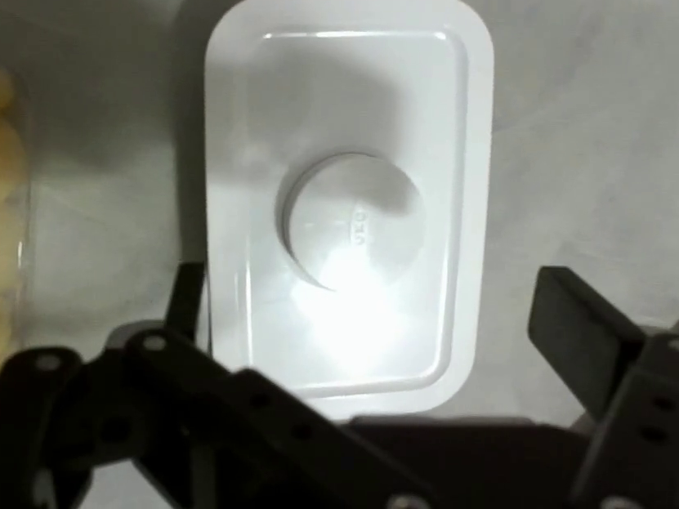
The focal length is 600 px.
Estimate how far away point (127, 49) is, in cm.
23.3
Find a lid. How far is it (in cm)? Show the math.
Pixel: (347, 74)
Opposite edges: (207, 206), (485, 206)
Span in the image = 485 - 207 = 278 px
Actual span ≈ 11.5 cm
Depth = focal length · actual span / span in the image = 600 · 11.5 / 278 = 24.8 cm
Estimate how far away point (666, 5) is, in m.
0.262
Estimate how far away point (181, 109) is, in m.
0.241
